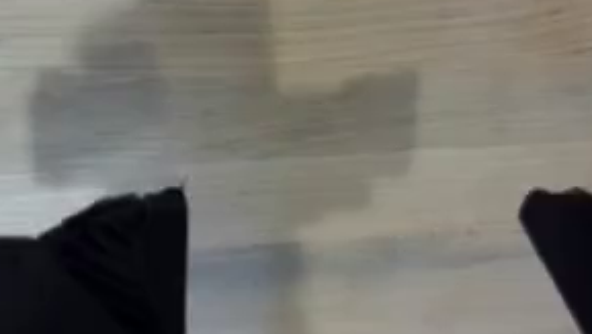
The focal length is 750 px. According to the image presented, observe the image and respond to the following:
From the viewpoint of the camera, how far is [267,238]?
393mm

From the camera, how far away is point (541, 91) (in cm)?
41.0

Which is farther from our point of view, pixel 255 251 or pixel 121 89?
pixel 255 251

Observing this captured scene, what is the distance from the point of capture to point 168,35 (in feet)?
1.17

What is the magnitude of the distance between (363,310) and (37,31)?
0.740 feet

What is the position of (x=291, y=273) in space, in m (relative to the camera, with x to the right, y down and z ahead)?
(-0.003, 0.057, 0.401)

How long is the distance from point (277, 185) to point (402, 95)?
7.8 cm

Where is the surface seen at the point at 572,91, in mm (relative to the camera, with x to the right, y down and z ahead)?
(142, -40, 414)

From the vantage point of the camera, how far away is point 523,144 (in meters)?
0.41

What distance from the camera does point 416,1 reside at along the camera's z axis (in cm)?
38.1

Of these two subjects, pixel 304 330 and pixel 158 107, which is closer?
pixel 158 107

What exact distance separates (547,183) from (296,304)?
14.9cm

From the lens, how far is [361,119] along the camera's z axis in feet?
1.28

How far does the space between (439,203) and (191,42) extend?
158mm

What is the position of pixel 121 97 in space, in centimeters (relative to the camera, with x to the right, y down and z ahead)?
(-8.5, -3.4, 35.6)

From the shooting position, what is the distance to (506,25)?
0.40 metres

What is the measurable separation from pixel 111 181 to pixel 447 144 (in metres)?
0.17

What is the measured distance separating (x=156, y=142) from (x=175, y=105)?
0.02 m

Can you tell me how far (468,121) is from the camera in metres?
0.40

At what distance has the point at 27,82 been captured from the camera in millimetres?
344

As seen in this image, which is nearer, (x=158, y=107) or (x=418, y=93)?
(x=158, y=107)
